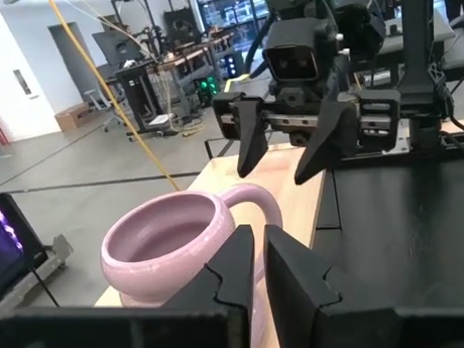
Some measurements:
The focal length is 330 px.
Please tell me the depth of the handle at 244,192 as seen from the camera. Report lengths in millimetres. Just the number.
220

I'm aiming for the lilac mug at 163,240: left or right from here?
left

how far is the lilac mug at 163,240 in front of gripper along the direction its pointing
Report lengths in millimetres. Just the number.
105

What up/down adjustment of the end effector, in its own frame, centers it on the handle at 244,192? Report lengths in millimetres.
down 24

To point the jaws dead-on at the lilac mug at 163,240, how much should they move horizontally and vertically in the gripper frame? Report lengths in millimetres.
left 56 and down 60

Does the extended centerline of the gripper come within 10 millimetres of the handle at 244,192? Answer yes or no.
no

